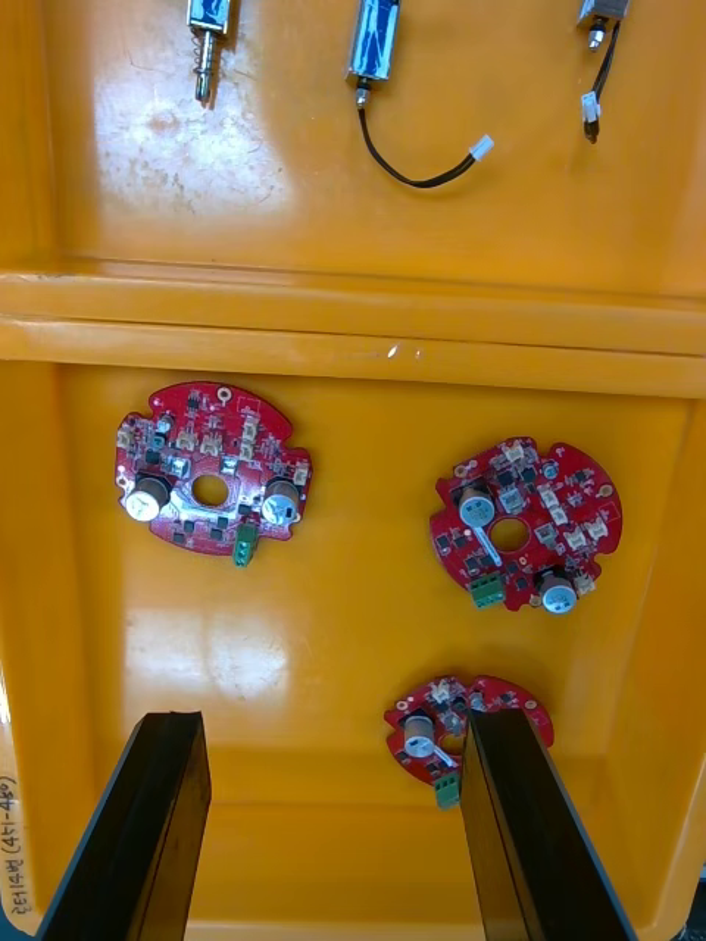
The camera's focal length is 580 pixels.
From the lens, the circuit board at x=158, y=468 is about 27.2 cm away.
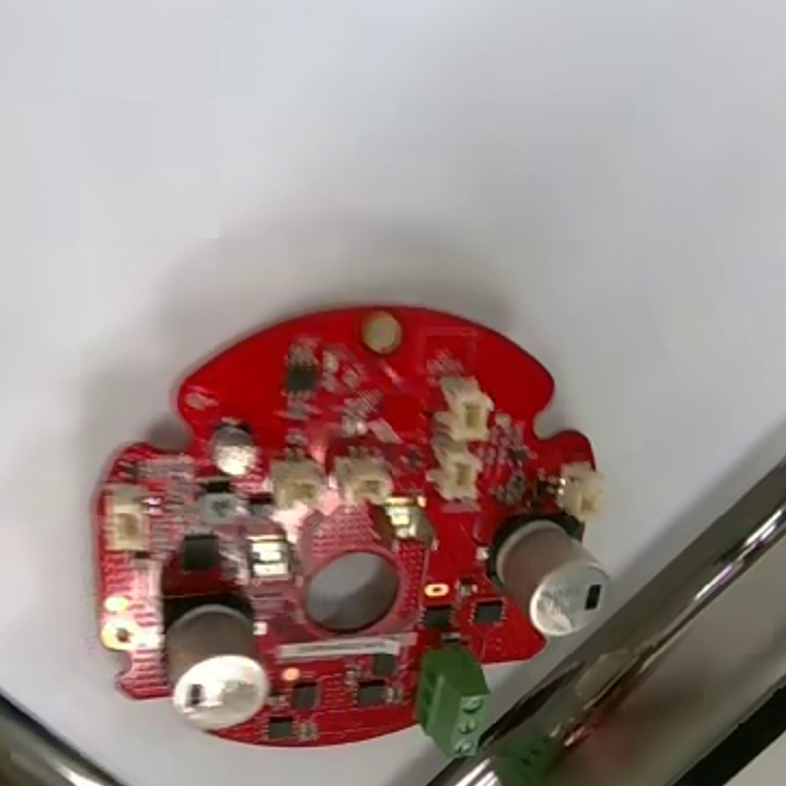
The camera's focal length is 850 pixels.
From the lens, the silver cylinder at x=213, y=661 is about 13.9 cm away.
